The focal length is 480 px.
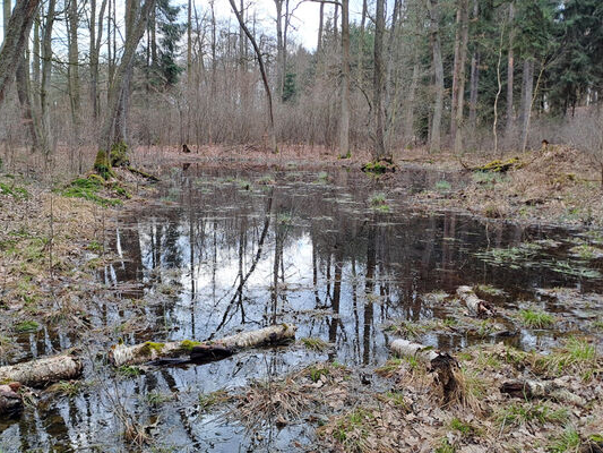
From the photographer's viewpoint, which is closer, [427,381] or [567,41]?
[427,381]

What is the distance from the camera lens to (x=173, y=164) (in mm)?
26231

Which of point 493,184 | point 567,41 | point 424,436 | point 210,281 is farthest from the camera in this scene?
point 567,41

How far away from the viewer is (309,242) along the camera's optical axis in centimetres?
969

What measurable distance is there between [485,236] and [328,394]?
7649 mm

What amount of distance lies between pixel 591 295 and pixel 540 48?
80.9 ft

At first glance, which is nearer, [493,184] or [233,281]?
[233,281]

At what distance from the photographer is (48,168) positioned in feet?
48.0

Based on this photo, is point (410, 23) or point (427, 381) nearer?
point (427, 381)

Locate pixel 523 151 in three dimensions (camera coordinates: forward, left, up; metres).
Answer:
(24.78, -11.26, 3.82)

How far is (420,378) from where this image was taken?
4068 millimetres

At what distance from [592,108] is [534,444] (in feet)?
96.8

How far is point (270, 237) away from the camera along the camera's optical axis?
394 inches

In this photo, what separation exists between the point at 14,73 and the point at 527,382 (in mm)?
9984

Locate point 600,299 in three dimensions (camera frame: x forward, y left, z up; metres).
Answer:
(6.24, -3.81, -0.93)

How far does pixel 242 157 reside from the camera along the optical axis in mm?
30233

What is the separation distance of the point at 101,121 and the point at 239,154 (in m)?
11.9

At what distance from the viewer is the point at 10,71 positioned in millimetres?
9020

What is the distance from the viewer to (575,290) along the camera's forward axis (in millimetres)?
6677

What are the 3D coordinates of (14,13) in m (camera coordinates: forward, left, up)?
(8.91, 5.39, 4.00)

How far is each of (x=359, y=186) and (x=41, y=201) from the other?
11.6m

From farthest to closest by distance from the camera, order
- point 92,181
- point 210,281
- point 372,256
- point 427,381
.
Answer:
point 92,181, point 372,256, point 210,281, point 427,381

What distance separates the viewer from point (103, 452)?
3.13 metres
